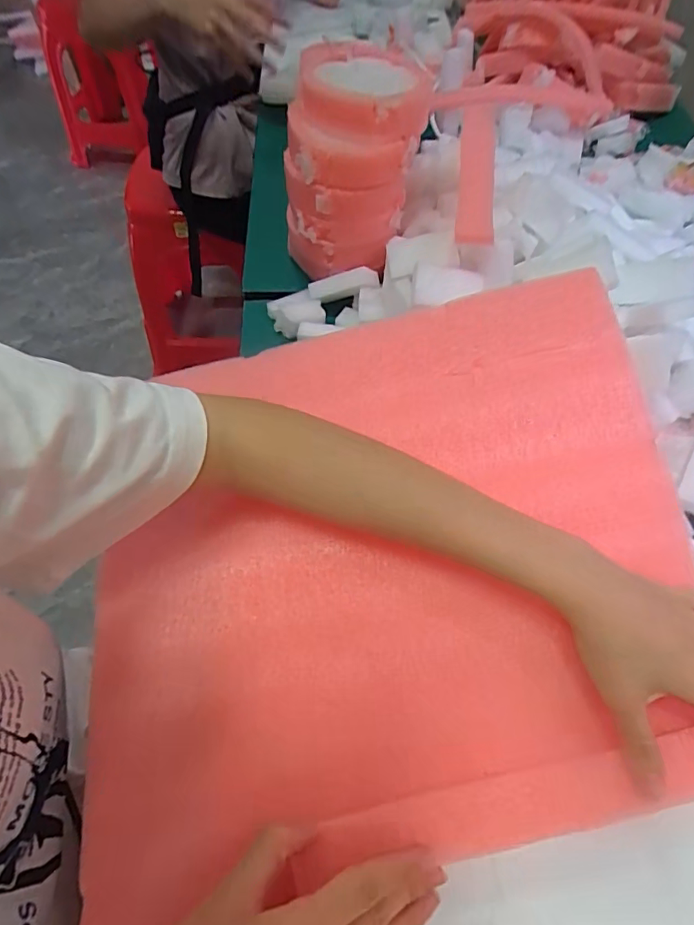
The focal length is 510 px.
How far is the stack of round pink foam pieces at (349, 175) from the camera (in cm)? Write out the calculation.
Opposite edges: (373, 45), (313, 280)
True size ≈ 21.2 cm
Apparent size = √((373 − 313)² + (280 − 45)²) = 243 px
Distance from the camera = focal length × true size / apparent size = 510 × 21.2 / 243 = 44.5 cm
